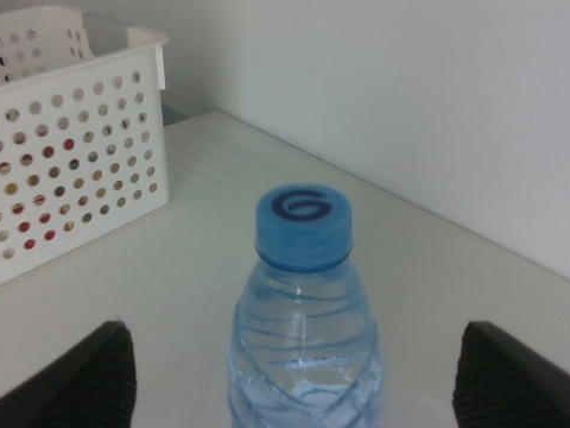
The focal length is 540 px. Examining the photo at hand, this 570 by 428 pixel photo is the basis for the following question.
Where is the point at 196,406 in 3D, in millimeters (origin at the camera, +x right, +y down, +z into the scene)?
(-52, 112, 315)

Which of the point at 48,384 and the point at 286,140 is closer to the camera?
the point at 48,384

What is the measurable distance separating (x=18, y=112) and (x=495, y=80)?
32.0cm

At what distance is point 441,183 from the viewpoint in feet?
1.50

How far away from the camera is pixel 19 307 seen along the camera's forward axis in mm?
383

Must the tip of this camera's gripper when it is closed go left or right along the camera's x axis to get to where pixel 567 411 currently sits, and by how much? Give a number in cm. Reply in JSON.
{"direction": "right", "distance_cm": 3.8}

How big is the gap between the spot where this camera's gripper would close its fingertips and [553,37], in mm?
309

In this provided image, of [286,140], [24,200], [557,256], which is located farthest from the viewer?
[286,140]

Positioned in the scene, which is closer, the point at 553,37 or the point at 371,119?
the point at 553,37

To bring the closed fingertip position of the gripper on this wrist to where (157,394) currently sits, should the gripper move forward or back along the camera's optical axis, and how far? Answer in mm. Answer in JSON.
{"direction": "forward", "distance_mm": 203}

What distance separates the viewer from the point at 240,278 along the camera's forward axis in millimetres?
414

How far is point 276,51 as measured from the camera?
0.54 m

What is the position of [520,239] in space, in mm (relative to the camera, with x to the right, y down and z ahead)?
(181, 20, 420)

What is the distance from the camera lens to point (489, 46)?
0.37 meters

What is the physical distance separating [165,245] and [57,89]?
15.5 cm

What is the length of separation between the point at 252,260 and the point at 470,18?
0.24 meters

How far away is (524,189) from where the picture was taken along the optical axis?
400 millimetres

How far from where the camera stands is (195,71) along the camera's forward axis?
0.68 m

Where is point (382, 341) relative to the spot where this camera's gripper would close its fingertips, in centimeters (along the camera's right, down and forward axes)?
(6.2, 5.3, 24.1)

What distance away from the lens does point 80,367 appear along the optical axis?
91mm

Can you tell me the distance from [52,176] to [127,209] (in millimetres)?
82

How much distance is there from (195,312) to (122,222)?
0.12 meters

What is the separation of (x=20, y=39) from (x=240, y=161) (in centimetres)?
23.6

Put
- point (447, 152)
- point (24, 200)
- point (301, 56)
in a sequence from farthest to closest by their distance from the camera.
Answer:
point (301, 56)
point (447, 152)
point (24, 200)

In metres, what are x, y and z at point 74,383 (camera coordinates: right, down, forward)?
(-0.034, 0.028, 0.087)

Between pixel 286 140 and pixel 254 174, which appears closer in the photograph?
pixel 254 174

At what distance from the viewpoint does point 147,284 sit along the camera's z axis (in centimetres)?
40.8
